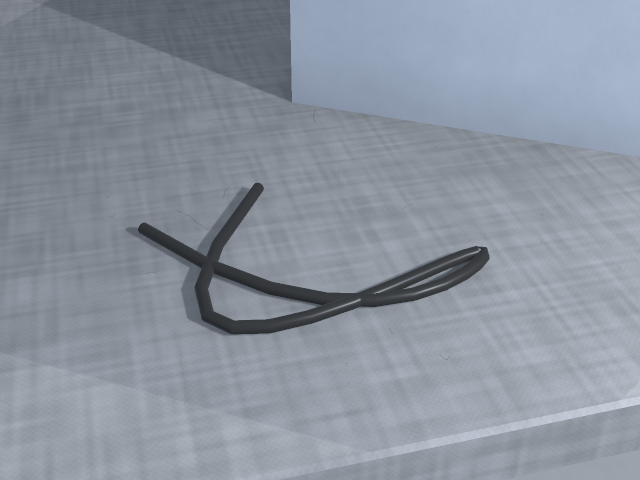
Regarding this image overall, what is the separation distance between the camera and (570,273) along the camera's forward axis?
376mm

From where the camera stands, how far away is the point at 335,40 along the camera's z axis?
486 millimetres

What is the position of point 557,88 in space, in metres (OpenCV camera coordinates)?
(0.127, -0.081, 0.457)

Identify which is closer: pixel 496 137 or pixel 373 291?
pixel 373 291

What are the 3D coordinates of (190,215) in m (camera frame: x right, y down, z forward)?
(-0.063, -0.012, 0.414)

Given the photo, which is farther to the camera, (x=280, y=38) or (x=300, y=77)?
(x=280, y=38)

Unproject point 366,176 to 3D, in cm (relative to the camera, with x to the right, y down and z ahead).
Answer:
(2.4, -3.3, 44.5)

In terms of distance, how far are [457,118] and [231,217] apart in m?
0.157

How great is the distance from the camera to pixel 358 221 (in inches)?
16.14

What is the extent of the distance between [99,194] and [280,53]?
0.201 metres

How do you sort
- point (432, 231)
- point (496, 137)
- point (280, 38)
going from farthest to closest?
1. point (280, 38)
2. point (496, 137)
3. point (432, 231)

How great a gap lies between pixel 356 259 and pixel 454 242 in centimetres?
4.8

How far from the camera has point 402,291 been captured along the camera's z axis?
0.356 m

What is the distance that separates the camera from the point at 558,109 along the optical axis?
46.4 centimetres

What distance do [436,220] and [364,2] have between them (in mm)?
137

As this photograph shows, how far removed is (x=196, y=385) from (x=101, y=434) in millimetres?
39

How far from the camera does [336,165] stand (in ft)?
1.491

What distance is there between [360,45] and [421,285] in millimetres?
179

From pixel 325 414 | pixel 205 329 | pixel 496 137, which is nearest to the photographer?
pixel 325 414

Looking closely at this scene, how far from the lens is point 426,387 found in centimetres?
31.8

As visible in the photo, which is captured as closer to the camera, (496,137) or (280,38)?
(496,137)

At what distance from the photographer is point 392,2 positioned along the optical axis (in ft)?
1.518

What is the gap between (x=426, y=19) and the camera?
46.1 cm
